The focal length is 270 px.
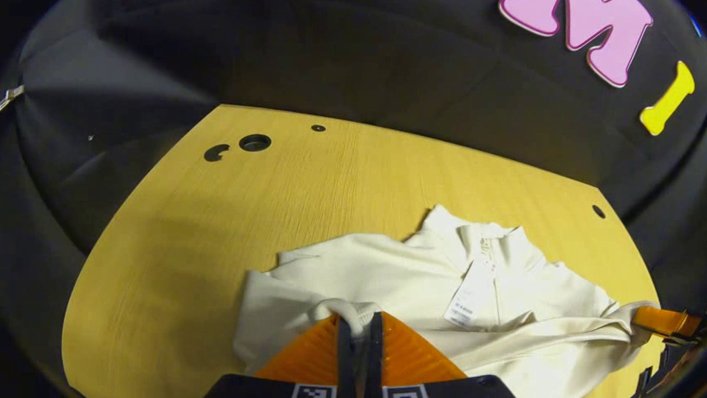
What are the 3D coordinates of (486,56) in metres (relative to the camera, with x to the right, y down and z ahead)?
(0.194, -0.241, 0.301)

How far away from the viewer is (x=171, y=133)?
41.0cm

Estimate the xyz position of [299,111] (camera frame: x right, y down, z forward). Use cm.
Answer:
(-10.8, -19.6, 48.8)

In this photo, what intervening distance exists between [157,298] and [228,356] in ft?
0.343

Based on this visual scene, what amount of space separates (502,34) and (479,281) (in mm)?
384

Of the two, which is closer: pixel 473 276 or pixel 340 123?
pixel 473 276

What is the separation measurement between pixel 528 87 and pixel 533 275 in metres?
0.340

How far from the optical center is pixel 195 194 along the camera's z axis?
32.2cm

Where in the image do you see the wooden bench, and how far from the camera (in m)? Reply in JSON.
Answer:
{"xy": [183, 252], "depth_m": 0.254}

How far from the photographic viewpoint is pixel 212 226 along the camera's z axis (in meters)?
0.291

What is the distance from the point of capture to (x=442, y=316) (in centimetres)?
24.4

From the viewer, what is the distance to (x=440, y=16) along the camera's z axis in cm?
25.4

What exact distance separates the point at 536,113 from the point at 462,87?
16.6 cm

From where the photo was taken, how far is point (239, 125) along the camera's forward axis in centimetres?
45.1

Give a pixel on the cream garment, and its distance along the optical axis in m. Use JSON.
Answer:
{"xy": [414, 285], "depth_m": 0.262}

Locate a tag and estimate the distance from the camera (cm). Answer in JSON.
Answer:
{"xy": [468, 297], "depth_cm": 26.5}

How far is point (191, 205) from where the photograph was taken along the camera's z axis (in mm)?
307

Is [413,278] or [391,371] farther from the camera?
[413,278]

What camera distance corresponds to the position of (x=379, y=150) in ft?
1.510

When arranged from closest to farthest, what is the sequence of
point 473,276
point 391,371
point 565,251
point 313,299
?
1. point 391,371
2. point 313,299
3. point 473,276
4. point 565,251
